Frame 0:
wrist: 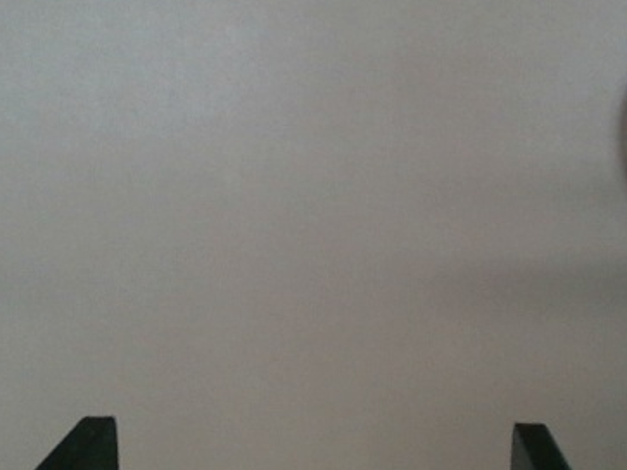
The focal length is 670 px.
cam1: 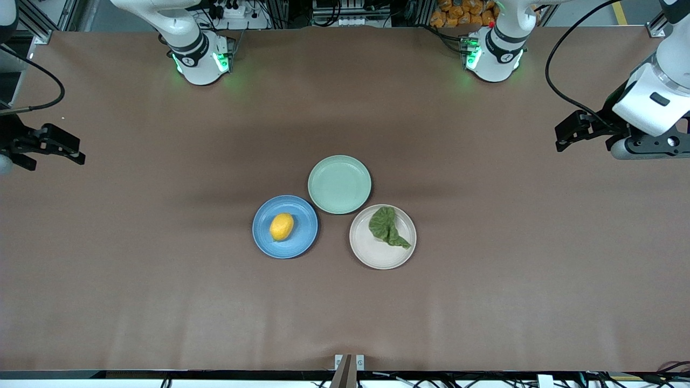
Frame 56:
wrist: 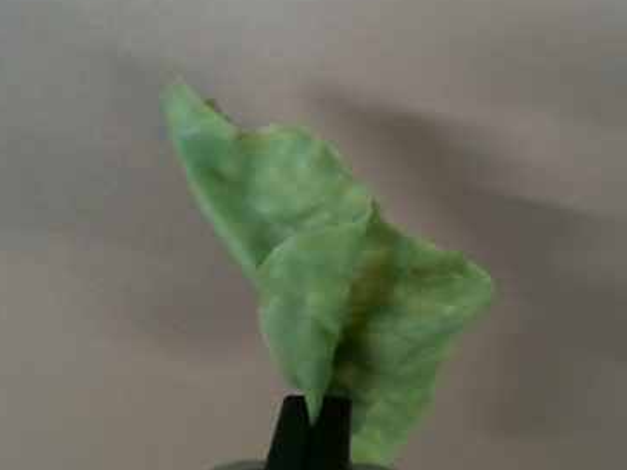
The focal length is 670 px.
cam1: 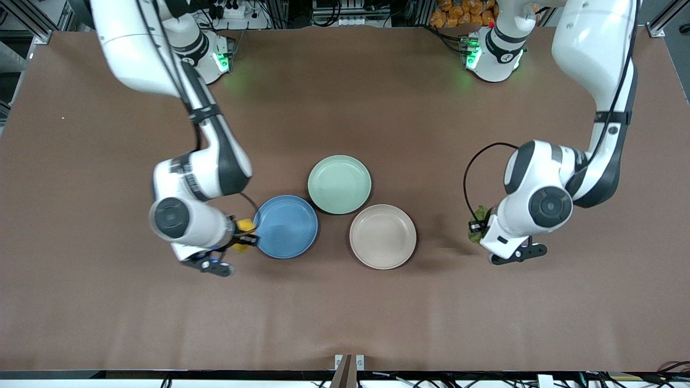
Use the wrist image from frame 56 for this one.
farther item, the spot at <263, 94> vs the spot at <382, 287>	The spot at <263, 94>.
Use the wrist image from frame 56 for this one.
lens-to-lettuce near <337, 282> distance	5.8 inches.
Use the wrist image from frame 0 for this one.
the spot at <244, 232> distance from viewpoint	24.2 inches.
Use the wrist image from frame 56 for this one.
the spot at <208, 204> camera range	6.4 inches.
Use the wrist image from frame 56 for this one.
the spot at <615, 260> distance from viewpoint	10.1 inches.
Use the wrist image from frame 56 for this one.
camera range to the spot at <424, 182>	10.2 inches.
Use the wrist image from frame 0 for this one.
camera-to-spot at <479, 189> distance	23.2 inches.
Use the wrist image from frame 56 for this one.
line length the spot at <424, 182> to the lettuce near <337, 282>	4.8 inches.
